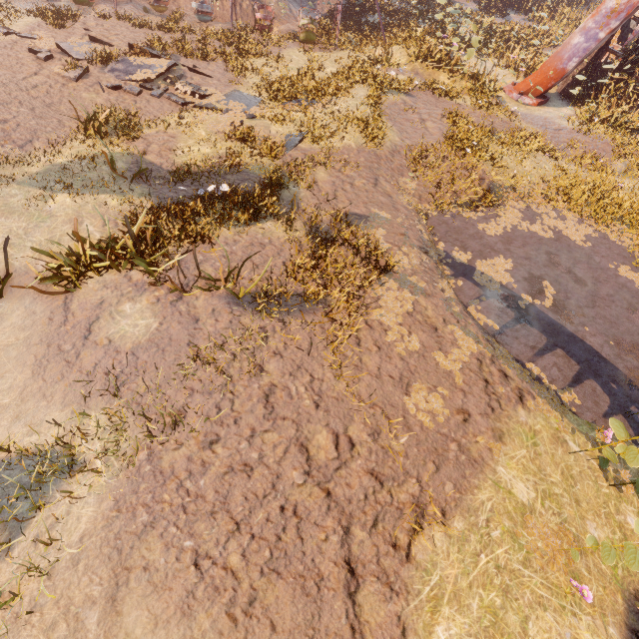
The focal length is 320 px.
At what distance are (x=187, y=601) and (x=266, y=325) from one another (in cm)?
418

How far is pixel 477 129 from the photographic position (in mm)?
13070

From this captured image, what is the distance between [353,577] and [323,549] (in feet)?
1.64

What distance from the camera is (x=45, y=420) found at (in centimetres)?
452

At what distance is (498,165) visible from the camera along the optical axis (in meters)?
12.0

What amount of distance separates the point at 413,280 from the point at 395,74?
45.9ft

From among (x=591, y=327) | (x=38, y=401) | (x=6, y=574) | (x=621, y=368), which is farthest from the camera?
(x=591, y=327)

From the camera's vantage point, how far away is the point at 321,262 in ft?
24.3

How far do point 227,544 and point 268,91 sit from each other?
49.8 feet

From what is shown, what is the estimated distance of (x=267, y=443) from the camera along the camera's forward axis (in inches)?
200

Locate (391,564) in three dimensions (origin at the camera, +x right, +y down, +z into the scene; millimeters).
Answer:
(992, 3359, 4379)

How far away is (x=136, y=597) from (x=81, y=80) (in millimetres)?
16155

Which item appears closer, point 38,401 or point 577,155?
point 38,401

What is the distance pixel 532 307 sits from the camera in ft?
28.1

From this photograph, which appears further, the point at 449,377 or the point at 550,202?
the point at 550,202

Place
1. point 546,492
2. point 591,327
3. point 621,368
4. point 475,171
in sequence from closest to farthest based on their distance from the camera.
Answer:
1. point 546,492
2. point 621,368
3. point 591,327
4. point 475,171

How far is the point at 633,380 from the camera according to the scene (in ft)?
24.8

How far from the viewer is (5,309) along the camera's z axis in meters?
5.82

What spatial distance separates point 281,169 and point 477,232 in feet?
21.4

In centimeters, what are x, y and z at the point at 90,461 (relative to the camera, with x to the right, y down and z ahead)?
(-331, 205, 461)

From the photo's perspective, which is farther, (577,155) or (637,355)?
(577,155)

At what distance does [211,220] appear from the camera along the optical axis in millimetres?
8016

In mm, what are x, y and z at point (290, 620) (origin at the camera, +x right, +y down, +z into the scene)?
(-360, 3679, 3904)
